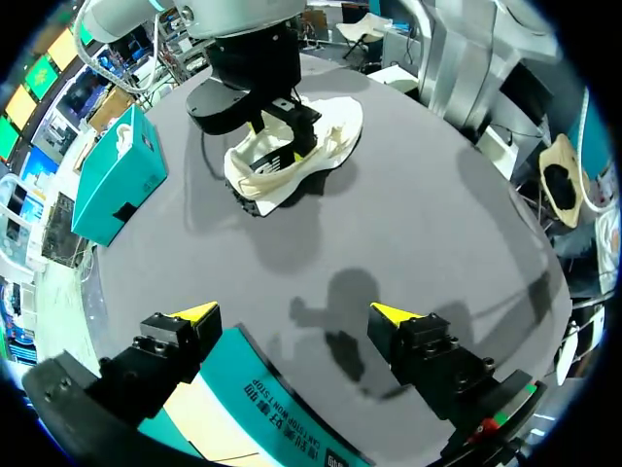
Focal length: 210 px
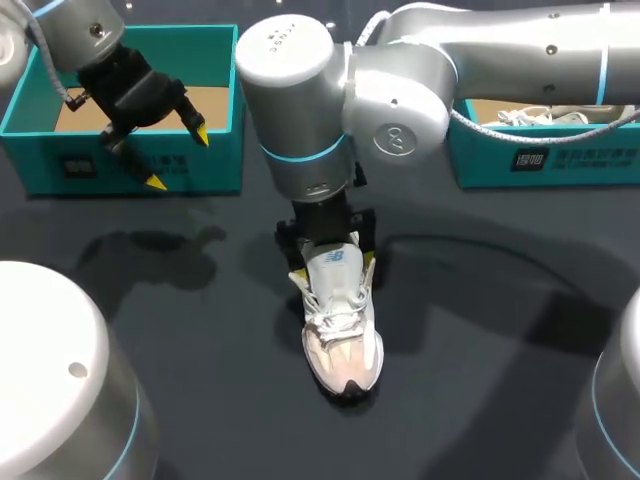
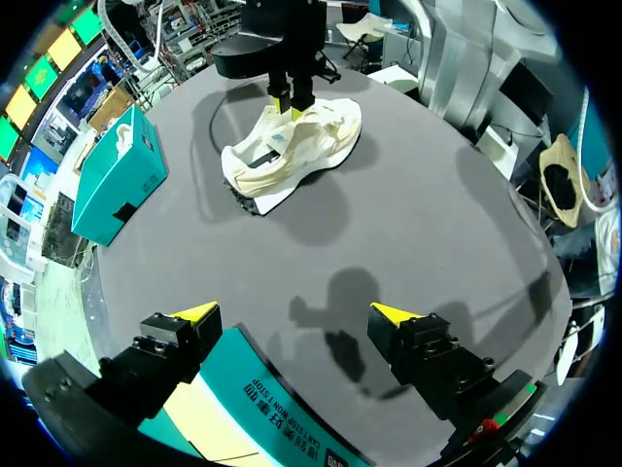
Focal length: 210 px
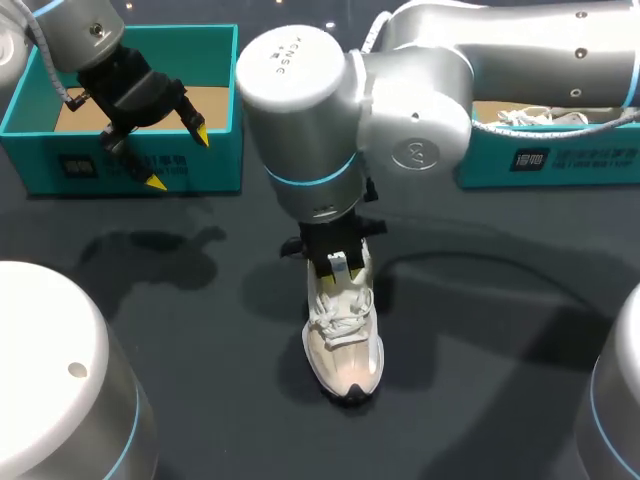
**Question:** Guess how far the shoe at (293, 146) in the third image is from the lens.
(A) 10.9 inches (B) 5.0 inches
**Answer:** (A)

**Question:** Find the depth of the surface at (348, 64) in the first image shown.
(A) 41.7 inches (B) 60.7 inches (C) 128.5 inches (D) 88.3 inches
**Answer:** (B)

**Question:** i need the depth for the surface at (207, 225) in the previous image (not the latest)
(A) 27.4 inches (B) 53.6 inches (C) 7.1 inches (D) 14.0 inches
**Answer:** (D)

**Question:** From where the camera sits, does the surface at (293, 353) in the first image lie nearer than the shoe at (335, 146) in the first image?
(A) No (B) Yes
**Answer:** (B)

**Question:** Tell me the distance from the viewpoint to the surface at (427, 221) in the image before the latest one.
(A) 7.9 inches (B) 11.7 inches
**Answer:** (B)

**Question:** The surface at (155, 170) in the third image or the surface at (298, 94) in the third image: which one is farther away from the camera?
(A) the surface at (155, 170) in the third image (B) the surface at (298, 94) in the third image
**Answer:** (A)

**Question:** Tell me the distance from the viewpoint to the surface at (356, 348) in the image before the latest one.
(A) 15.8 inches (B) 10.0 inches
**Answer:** (B)

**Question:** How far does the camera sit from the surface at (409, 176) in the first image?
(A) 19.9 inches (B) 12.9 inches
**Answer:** (B)

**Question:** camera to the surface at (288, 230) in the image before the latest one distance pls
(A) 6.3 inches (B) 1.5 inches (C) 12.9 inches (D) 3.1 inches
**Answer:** (C)

